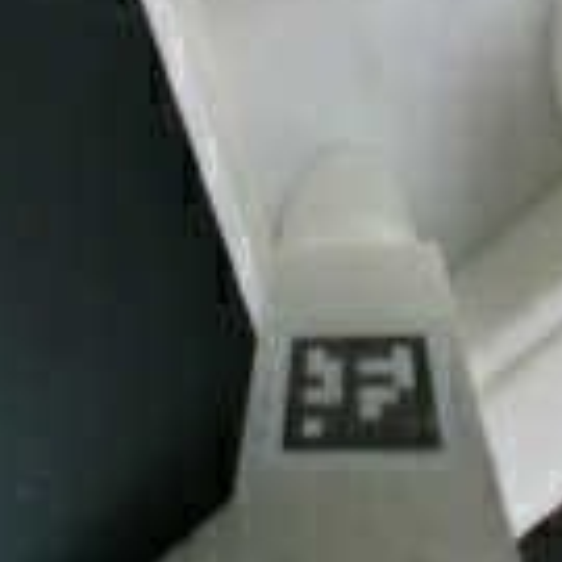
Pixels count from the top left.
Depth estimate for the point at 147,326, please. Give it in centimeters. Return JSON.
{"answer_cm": 16.3}
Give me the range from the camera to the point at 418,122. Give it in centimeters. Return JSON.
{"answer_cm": 14.8}
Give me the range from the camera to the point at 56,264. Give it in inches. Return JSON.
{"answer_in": 6.3}
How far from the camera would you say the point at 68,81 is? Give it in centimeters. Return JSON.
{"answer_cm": 15.1}
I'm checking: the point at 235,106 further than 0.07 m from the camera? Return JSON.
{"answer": true}
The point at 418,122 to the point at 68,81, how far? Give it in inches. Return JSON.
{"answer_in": 3.1}
